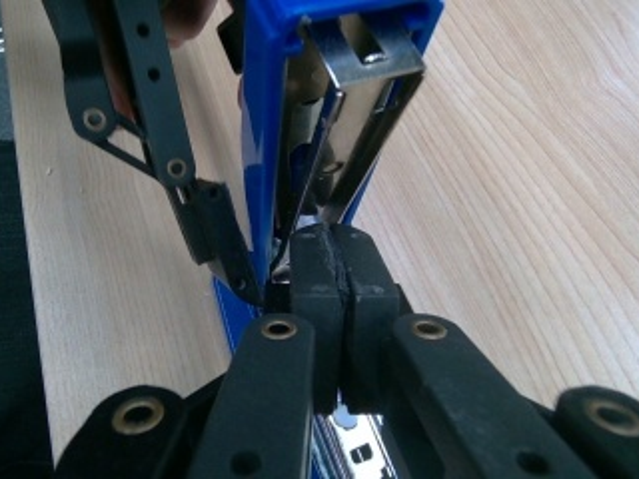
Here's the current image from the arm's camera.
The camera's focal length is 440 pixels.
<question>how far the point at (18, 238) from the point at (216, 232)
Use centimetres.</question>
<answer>15.4 cm</answer>
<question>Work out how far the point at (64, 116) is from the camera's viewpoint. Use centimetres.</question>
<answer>19.8 cm</answer>
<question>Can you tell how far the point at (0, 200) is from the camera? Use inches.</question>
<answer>8.4 in</answer>
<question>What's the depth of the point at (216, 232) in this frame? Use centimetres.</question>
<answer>12.0 cm</answer>
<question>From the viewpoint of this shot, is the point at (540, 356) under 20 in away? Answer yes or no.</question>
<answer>Yes</answer>
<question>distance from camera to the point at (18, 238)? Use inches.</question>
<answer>8.3 in</answer>
